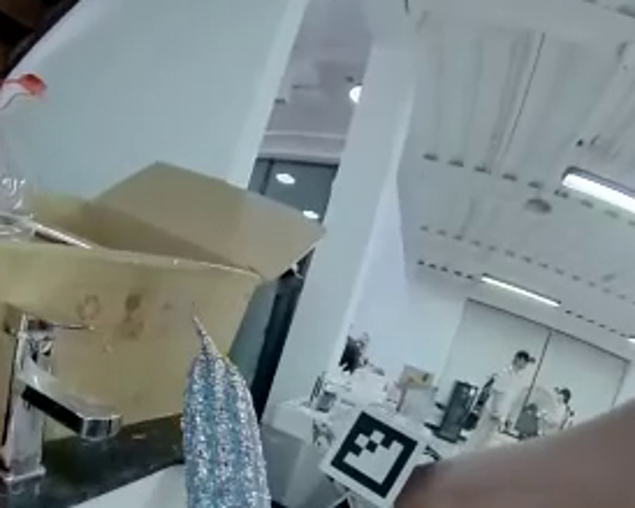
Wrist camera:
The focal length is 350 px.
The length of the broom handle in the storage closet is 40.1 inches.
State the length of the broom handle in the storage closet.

40.1 inches

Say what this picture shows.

A tilted view of a bright indoor room with a metal faucet and an open cardboard box nearby, a sparkly blue and silver pointed object in front, and people in the background.

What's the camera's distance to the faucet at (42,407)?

Approximately 20.1 cm.

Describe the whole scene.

The camera is tilted, looking across a white room with long ceiling lights. Close by are a shiny faucet, an open cardboard box, a glittery blue and silver pointed object and a black-and-white square marker. Farther back, people are near desks cluttered with equipment and boxes.

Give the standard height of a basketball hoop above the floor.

A standard basketball hoop is 10 feet (about 3.05 m) above the floor.

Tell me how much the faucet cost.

Can't tell from the photo.

